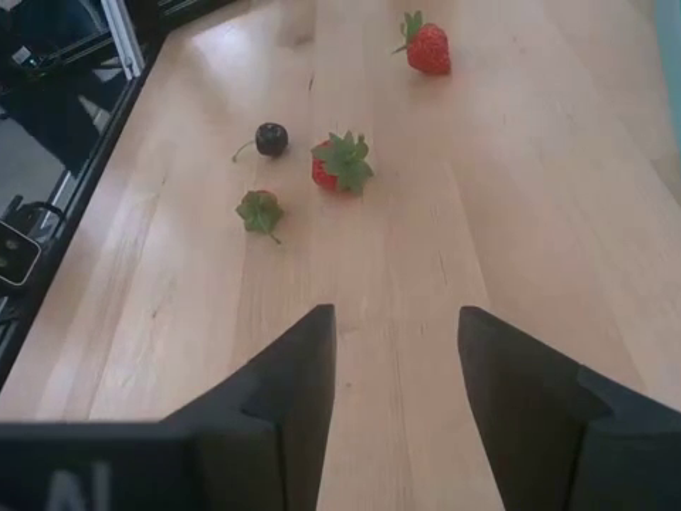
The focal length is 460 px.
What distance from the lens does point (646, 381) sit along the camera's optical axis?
166mm

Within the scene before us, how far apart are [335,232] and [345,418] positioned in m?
0.113

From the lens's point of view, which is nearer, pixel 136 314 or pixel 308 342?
pixel 308 342

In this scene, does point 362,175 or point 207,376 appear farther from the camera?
point 362,175

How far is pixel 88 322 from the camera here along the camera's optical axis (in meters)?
0.324

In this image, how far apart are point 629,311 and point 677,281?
0.023 meters

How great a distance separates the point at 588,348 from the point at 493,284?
50 millimetres

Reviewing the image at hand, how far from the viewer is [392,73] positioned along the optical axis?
0.359 m

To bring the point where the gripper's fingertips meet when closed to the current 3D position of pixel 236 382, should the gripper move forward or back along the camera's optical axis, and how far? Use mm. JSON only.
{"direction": "back", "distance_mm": 40}

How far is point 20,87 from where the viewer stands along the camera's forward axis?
697mm

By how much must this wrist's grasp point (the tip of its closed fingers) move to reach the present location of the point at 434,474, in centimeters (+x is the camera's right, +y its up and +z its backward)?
(2.2, -6.7, -6.9)

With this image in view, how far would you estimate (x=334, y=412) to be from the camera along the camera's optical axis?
0.209 m

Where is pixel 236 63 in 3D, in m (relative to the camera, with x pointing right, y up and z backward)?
(-0.110, 0.203, -0.489)

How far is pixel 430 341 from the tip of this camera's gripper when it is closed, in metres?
0.108

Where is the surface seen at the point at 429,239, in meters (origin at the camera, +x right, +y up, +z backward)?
(0.048, 0.009, -0.246)

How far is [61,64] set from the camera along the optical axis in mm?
681

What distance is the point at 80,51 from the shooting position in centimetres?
68.2

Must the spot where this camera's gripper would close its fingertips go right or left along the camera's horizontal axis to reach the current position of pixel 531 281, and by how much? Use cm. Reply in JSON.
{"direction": "right", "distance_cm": 7.3}

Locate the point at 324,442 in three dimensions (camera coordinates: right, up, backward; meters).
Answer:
(-0.003, -0.035, -0.088)

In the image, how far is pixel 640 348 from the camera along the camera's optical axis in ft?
0.567

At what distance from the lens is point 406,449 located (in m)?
0.187

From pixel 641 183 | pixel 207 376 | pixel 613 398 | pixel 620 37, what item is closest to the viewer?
pixel 613 398

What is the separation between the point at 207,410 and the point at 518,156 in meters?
0.240

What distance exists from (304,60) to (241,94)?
0.221 feet

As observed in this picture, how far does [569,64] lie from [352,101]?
154 millimetres

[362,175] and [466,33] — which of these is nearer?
[362,175]

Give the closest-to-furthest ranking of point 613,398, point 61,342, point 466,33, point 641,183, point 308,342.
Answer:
point 613,398 < point 308,342 < point 641,183 < point 61,342 < point 466,33
